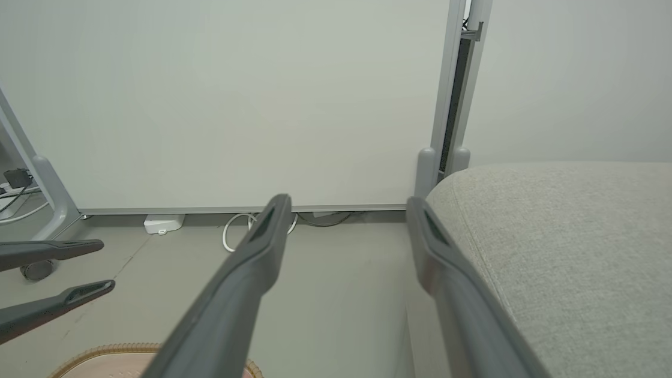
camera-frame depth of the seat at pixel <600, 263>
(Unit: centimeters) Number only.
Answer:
22.1
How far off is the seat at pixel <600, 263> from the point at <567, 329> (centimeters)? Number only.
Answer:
7.3
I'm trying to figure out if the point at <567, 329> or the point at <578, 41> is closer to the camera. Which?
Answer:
point at <567, 329>
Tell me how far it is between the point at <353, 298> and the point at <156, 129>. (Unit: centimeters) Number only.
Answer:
58.8
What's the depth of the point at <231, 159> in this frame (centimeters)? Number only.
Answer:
72.6
